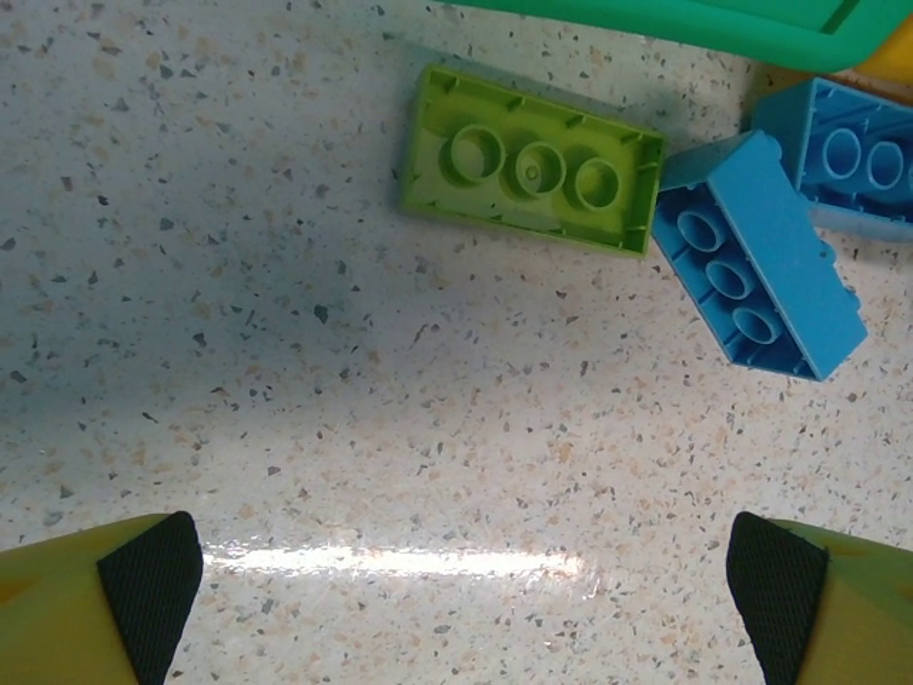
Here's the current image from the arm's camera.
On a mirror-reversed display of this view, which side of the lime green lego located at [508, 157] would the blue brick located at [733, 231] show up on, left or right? left
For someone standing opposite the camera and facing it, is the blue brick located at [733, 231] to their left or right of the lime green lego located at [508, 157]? left
